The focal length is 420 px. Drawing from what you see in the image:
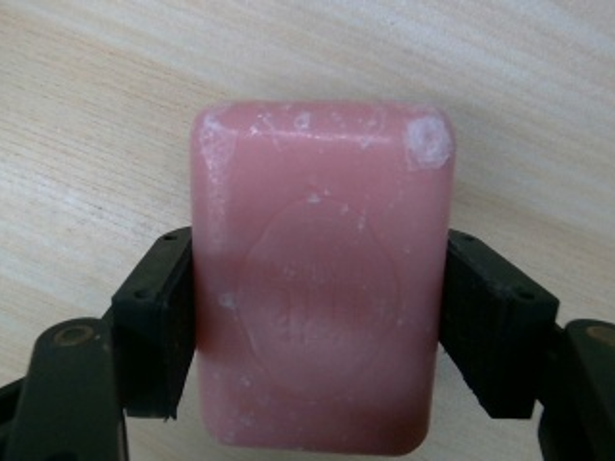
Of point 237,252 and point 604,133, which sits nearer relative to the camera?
point 237,252

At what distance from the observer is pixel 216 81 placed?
0.119 meters

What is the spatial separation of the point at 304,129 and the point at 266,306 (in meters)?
0.033

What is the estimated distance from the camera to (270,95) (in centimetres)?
11.9

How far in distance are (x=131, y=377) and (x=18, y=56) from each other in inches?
4.30

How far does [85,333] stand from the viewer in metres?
0.065

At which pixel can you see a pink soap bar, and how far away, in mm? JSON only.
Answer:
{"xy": [321, 279], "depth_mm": 78}

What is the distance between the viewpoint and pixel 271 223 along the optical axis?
0.076m

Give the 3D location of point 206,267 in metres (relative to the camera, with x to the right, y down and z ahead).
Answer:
(-0.020, 0.007, 0.079)

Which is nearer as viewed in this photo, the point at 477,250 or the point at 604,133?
the point at 477,250

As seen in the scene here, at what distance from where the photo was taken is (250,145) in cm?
7.3

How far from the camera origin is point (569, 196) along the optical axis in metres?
0.120

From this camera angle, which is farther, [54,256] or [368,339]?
[54,256]

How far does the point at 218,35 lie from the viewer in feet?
0.383

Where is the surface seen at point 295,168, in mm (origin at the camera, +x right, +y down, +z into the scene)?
(-2, -11, 74)

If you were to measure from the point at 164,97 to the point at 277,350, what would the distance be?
8.2cm

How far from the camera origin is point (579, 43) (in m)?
0.113

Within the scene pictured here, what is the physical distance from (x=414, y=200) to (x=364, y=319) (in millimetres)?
24
